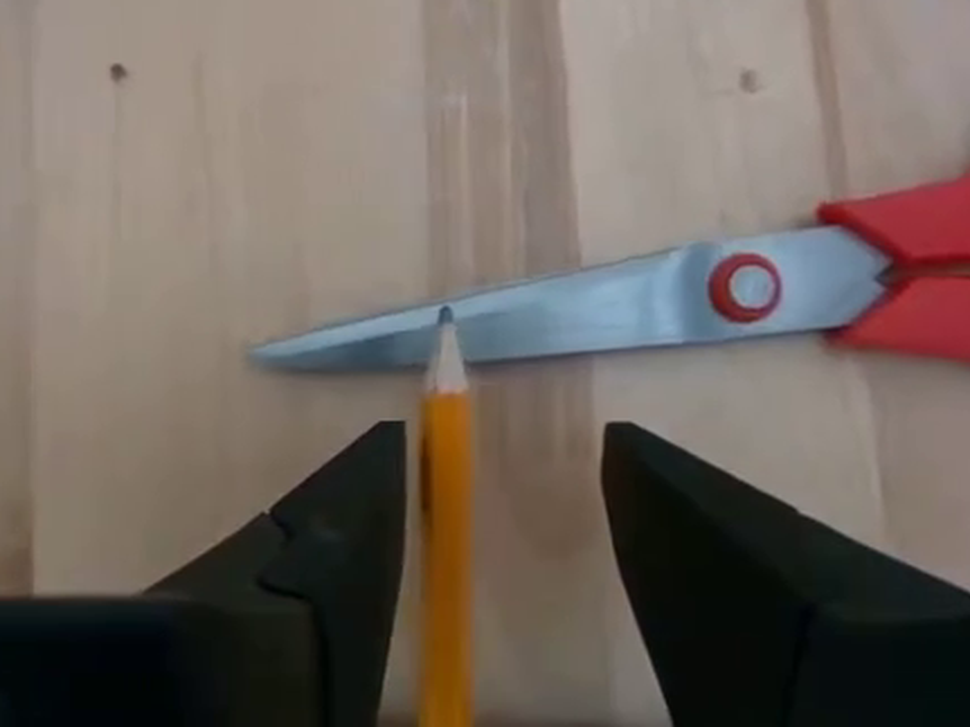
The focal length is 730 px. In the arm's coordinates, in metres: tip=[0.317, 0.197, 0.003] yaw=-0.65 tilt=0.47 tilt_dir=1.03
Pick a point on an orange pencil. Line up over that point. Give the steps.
Orange pencil: at (448, 505)
Where the gripper would land: (502, 448)
Gap right in the picture ≈ -0.008 m
Gap up in the picture ≈ -0.007 m
Picture right, in the arm's axes = (cos(yaw), sin(yaw)) = (cos(-0.65), sin(-0.65)) = (0.796, -0.605)
Picture up, in the arm's axes = (-sin(yaw), cos(yaw)) = (0.605, 0.796)
Move = gap right * picture right + gap up * picture up = -0.008 * (0.796, -0.605) + (-0.007) * (0.605, 0.796) = (-0.011, -0.001) m
New position = tip + move = (0.317, 0.197) + (-0.011, -0.001) = (0.306, 0.196) m
Length of the move = sqrt((-0.011)^2 + (-0.001)^2) = 0.011 m
Already lined up (within 0.02 m)? 0.011 < 0.02, so yes
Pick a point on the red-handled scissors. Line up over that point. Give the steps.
Red-handled scissors: at (881, 302)
Where the gripper would land: (502, 448)
Gap right in the picture ≈ 0.059 m
Gap up in the picture ≈ 0.023 m
Picture right, in the arm's axes = (cos(yaw), sin(yaw)) = (cos(-0.65), sin(-0.65)) = (0.796, -0.605)
Picture up, in the arm's axes = (-sin(yaw), cos(yaw)) = (0.605, 0.796)
Move = gap right * picture right + gap up * picture up = 0.059 * (0.796, -0.605) + 0.023 * (0.605, 0.796) = (0.061, -0.017) m
New position = tip + move = (0.317, 0.197) + (0.061, -0.017) = (0.378, 0.180) m
Length of the move = sqrt(0.061^2 + (-0.017)^2) = 0.063 m
Already lined up (within 0.02 m)? 0.063 >= 0.02, so no
